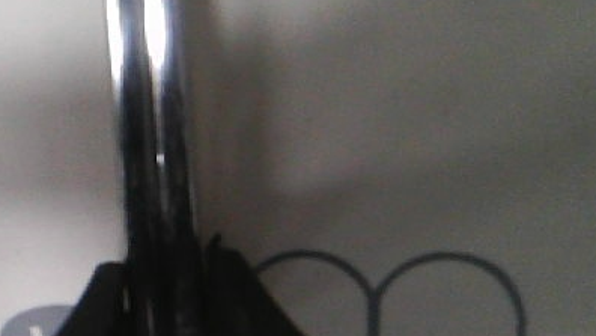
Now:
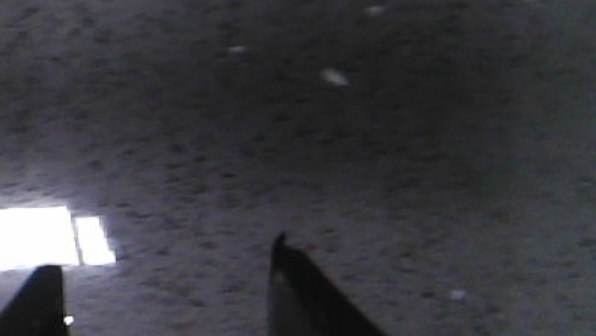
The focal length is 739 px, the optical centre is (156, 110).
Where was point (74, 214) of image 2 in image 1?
out of view
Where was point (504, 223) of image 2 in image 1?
out of view
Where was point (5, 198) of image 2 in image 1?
out of view
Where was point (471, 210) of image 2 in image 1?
out of view
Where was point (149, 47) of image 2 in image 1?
out of view
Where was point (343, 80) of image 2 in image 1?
out of view
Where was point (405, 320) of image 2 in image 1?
out of view
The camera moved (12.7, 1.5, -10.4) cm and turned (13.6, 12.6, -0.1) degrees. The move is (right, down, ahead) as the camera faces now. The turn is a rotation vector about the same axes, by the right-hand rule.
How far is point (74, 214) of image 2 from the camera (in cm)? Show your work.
Match in image 1: out of view, so can't triangulate
Estimated depth ≈ 22.2 cm
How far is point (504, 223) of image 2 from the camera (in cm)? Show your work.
Match in image 1: out of view, so can't triangulate
Estimated depth ≈ 22.6 cm
